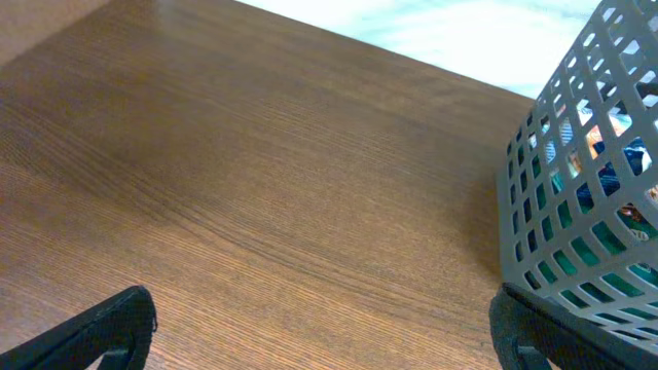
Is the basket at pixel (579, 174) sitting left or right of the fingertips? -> right
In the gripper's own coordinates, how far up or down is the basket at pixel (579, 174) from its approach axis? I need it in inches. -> down 1.1 in
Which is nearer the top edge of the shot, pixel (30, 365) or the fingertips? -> the fingertips
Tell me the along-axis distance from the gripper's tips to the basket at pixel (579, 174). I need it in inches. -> 6.1 in
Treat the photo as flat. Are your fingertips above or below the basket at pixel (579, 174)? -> below
